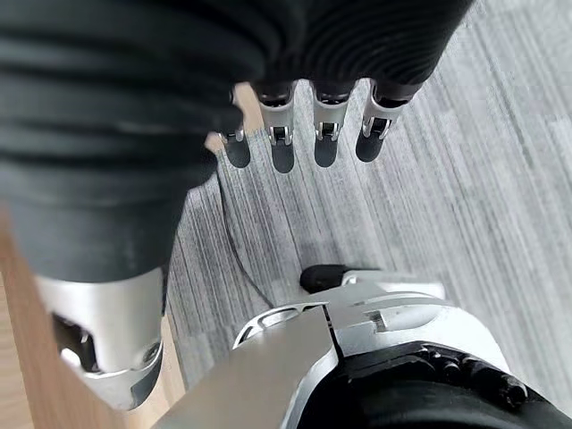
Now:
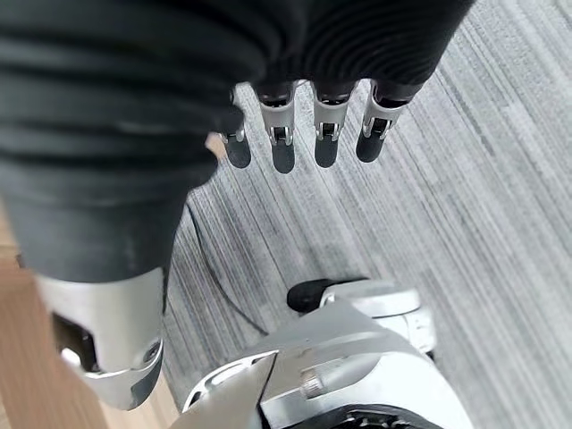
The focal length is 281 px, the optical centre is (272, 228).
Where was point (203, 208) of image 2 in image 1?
[231, 177]
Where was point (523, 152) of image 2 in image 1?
[562, 169]
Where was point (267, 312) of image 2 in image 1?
[279, 288]
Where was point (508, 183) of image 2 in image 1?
[543, 199]
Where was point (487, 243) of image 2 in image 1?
[510, 255]
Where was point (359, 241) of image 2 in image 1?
[381, 233]
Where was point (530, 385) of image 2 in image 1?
hidden
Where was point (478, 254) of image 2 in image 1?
[499, 264]
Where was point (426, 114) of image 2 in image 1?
[471, 116]
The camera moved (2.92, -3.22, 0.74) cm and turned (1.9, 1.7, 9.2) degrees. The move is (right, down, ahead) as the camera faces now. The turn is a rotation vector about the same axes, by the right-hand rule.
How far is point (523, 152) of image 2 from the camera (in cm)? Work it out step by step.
Match in image 1: (562, 169)
Lens distortion: small
Without the rotation = (562, 169) rotated by (-1.9, -1.7, -9.2) degrees = (531, 137)
Shift in y = 137 - 152 = -15 px
Pixels from centre = 137 - 228 = -91 px
Depth = (focal length * move down - pixels from centre * move ahead) / shift = (281 * (-3.22) - (-91) * 0.74) / (-15) = (-904.82 - (-67.34)) / (-15) = -837.48 / (-15) = 55.8 cm
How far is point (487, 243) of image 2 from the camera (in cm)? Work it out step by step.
Match in image 1: (510, 255)
Lens distortion: small
Without the rotation = (510, 255) rotated by (-1.9, -1.7, -9.2) degrees = (498, 227)
Shift in y = 227 - 243 = -16 px
Pixels from centre = 227 - 228 = -1 px
Depth = (focal length * move down - pixels from centre * move ahead) / shift = (281 * (-3.22) - (-1) * 0.74) / (-16) = (-904.82 - (-0.74)) / (-16) = -904.08 / (-16) = 56.5 cm
